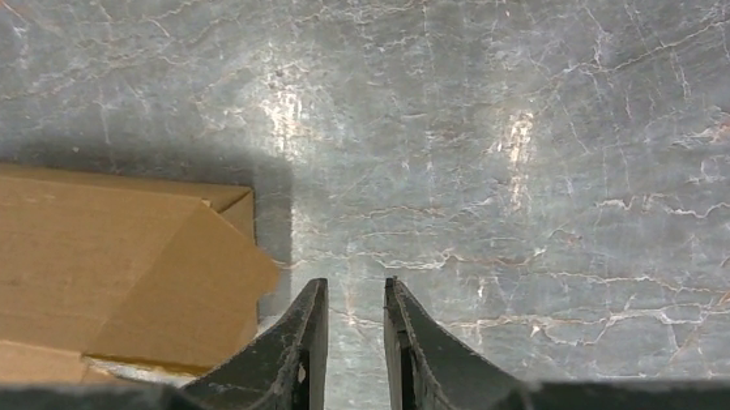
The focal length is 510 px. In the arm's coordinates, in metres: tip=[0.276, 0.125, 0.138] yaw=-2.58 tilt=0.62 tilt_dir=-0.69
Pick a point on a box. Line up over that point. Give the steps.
Box: at (75, 269)
Where the gripper would land: (407, 194)
Gap right in the image ≈ -0.118 m
Gap up in the image ≈ -0.011 m
Image right, in the arm's axes = (cos(yaw), sin(yaw)) = (cos(-2.58), sin(-2.58)) = (-0.846, -0.533)
Image up, in the arm's axes = (-sin(yaw), cos(yaw)) = (0.533, -0.846)
Move = gap right · image right + gap up · image up = -0.118 · (-0.846, -0.533) + (-0.011) · (0.533, -0.846) = (0.094, 0.072) m
New position = tip + move = (0.276, 0.125) + (0.094, 0.072) = (0.370, 0.197) m
Length of the move = √(0.094² + 0.072²) = 0.118 m
Lined up to begin with (within 0.02 m)? 0.118 ≥ 0.02, so no
